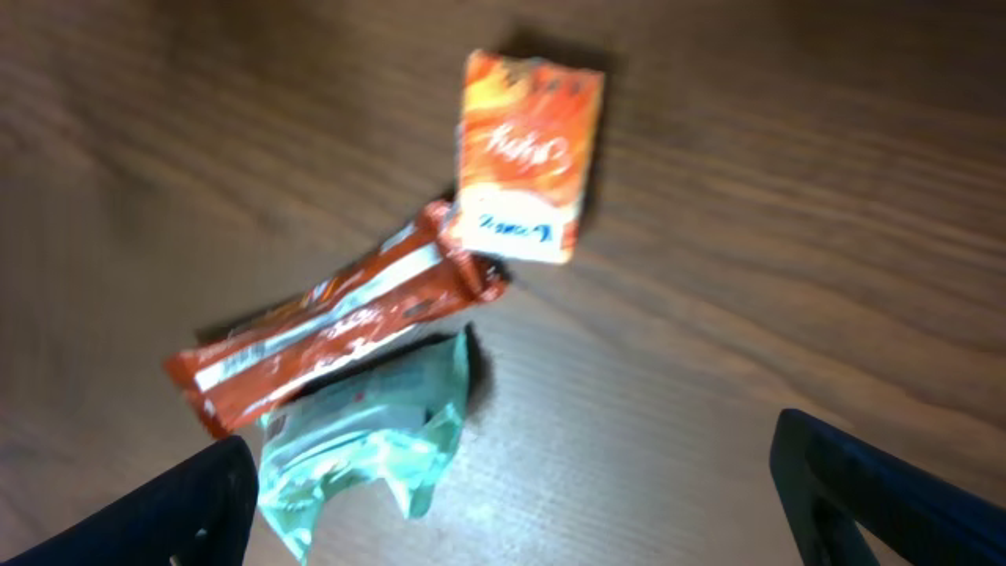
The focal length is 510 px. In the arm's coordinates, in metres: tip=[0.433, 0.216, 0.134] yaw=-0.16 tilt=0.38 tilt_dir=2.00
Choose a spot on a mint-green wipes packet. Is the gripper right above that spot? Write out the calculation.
Mint-green wipes packet: at (368, 431)
Going straight down, the gripper lands at: (568, 324)
Gap right in the picture: about -0.076 m
Gap up in the picture: about -0.040 m
Picture right, in the arm's axes = (cos(yaw), sin(yaw)) = (cos(-0.16), sin(-0.16)) = (0.987, -0.159)
Picture up, in the arm's axes = (-sin(yaw), cos(yaw)) = (0.159, 0.987)
Move = gap right * picture right + gap up * picture up = -0.076 * (0.987, -0.159) + (-0.040) * (0.159, 0.987) = (-0.081, -0.027) m
New position = tip + move = (0.433, 0.216) + (-0.081, -0.027) = (0.352, 0.189) m
Length of the move = sqrt((-0.081)^2 + (-0.027)^2) = 0.085 m
Lined up (within 0.02 m)? 0.085 >= 0.02, so no
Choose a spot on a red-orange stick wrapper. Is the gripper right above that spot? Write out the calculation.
Red-orange stick wrapper: at (417, 280)
Going straight down, the gripper lands at: (568, 324)
Gap right in the picture: about -0.063 m
Gap up in the picture: about 0.020 m
Picture right, in the arm's axes = (cos(yaw), sin(yaw)) = (cos(-0.16), sin(-0.16)) = (0.987, -0.159)
Picture up, in the arm's axes = (-sin(yaw), cos(yaw)) = (0.159, 0.987)
Move = gap right * picture right + gap up * picture up = -0.063 * (0.987, -0.159) + 0.020 * (0.159, 0.987) = (-0.059, 0.030) m
New position = tip + move = (0.433, 0.216) + (-0.059, 0.030) = (0.374, 0.246) m
Length of the move = sqrt((-0.059)^2 + 0.030^2) = 0.066 m
Lined up (within 0.02 m)? 0.066 >= 0.02, so no
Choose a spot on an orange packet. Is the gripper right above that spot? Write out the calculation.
Orange packet: at (532, 99)
Going straight down, the gripper lands at: (568, 324)
Gap right in the picture: about -0.012 m
Gap up in the picture: about 0.090 m
Picture right, in the arm's axes = (cos(yaw), sin(yaw)) = (cos(-0.16), sin(-0.16)) = (0.987, -0.159)
Picture up, in the arm's axes = (-sin(yaw), cos(yaw)) = (0.159, 0.987)
Move = gap right * picture right + gap up * picture up = -0.012 * (0.987, -0.159) + 0.090 * (0.159, 0.987) = (0.002, 0.091) m
New position = tip + move = (0.433, 0.216) + (0.002, 0.091) = (0.435, 0.307) m
Length of the move = sqrt(0.002^2 + 0.091^2) = 0.091 m
Lined up (within 0.02 m)? 0.091 >= 0.02, so no
